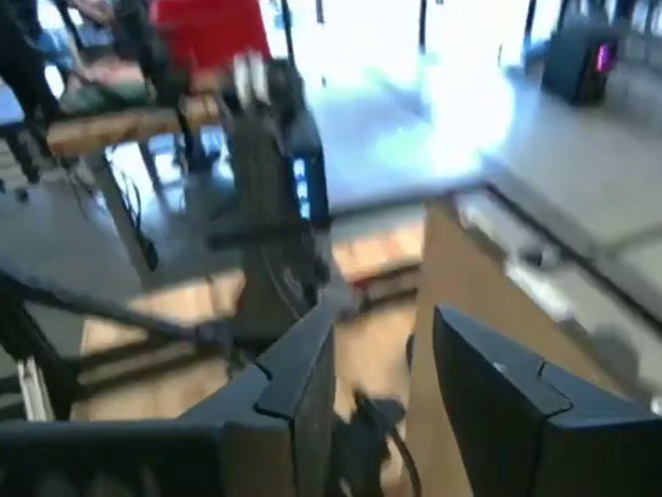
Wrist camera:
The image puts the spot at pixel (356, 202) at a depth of 2.57 meters.
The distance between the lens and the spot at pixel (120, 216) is 1.55 meters.
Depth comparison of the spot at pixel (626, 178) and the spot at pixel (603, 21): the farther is the spot at pixel (603, 21).
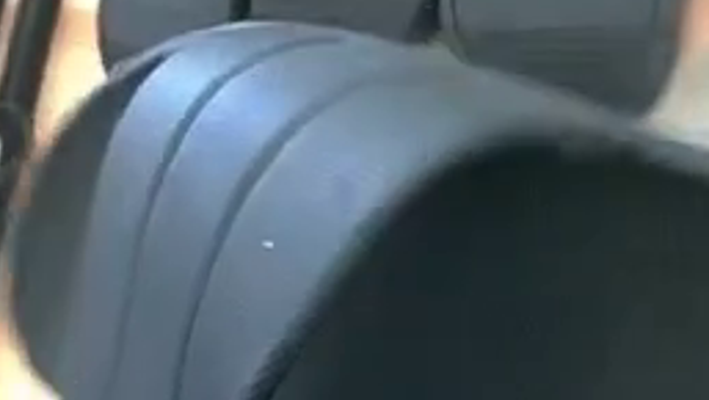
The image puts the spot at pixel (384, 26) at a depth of 0.43 meters.
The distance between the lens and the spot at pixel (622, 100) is 0.39 meters.
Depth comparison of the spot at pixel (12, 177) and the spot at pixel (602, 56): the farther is the spot at pixel (12, 177).
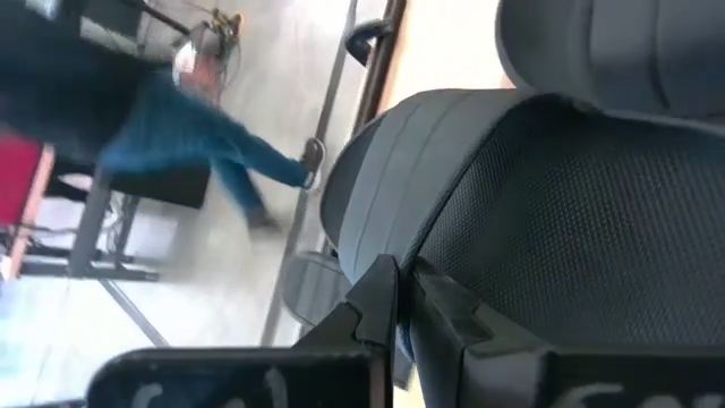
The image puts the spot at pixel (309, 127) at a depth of 1.96 meters.
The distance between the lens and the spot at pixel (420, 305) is 0.08 meters.
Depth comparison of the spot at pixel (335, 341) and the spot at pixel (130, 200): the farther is the spot at pixel (130, 200).
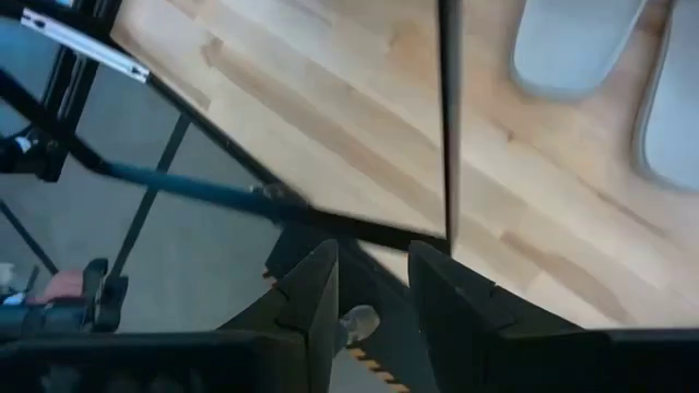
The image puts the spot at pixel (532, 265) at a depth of 0.33 meters.
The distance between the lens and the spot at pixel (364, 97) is 0.38 meters.
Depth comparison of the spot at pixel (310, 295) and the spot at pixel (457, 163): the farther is the spot at pixel (457, 163).
